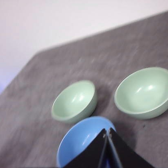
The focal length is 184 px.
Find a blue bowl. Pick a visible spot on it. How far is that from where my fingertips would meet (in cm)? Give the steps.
Where the fingertips would meet: pixel (107, 133), depth ≈ 13.4 cm
Blue bowl: pixel (79, 142), depth ≈ 42.9 cm
Ahead = object depth − fingertip depth = 42.9 − 13.4 = 29.5 cm
Right of the fingertips ≈ -6.6 cm
Down from the fingertips ≈ 7.7 cm
Straight-line distance = √(ahead² + right² + down²) = √(29.5² + (-6.6)² + 7.7²) = 31.2 cm
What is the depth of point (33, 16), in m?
0.891
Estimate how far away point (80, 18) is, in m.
0.831
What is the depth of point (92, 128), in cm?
42.6
